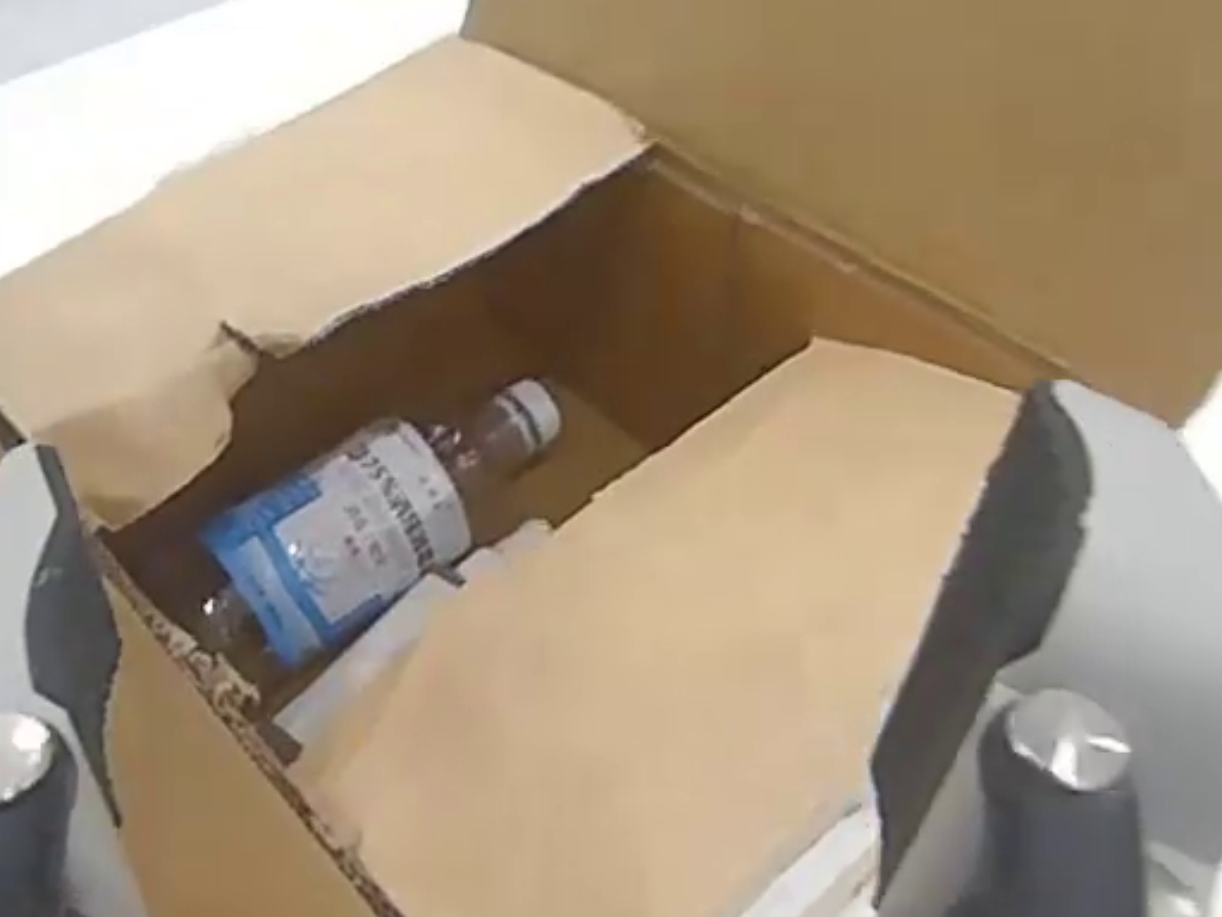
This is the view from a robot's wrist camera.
will need to grip the sticker at (325, 550), how wide is it
(Unit: metres) Round it. Tell me briefly.
The estimated width of the sticker at (325, 550) is 0.06 m.

Please estimate the real-world length of the sticker at (325, 550), taking its longest visible dimension. (Unit: metres) Round it. Tell me briefly.
Measured along its longest side, the sticker at (325, 550) is about 0.09 m.

I want to know how far the box at (793, 68) is from the camera. (Unit: metres) Round it. Tell me briefly.
The distance between the lens and the box at (793, 68) is 0.34 m.

